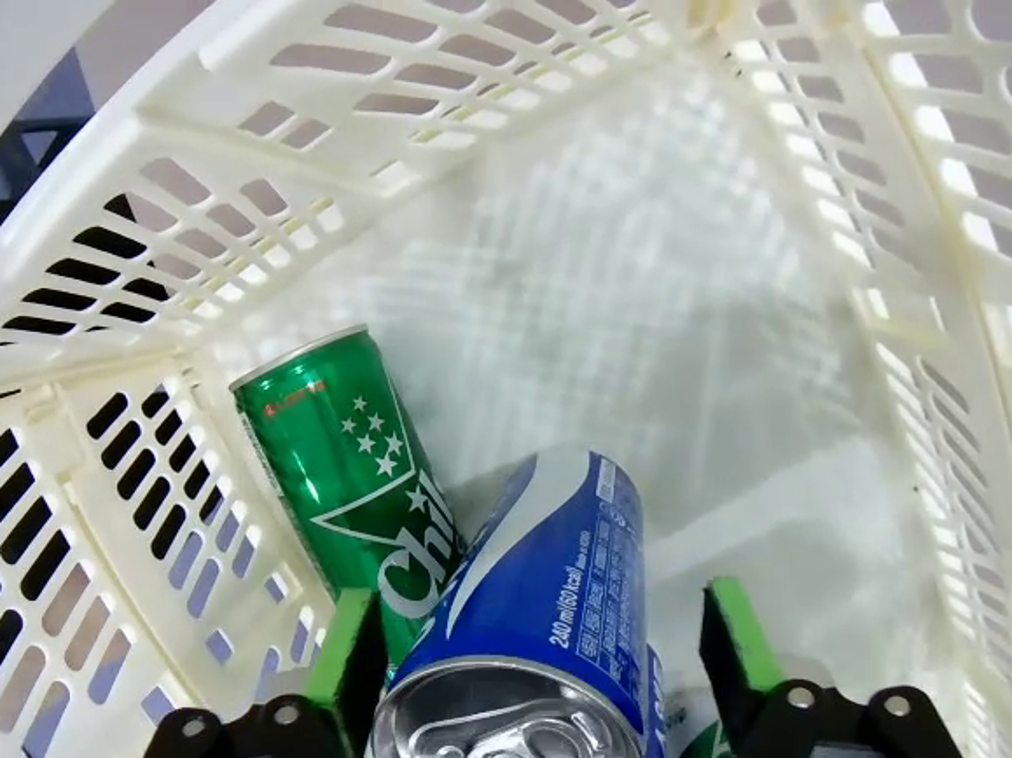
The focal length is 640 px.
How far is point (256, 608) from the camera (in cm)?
20.9
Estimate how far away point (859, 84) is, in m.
0.113
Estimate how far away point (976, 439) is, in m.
0.141
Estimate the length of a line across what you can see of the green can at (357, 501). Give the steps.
True size: about 4.8 cm
Edges: (296, 528), (431, 469)
Size in pixels = sqrt((431 - 296)^2 + (528 - 469)^2) = 147 px
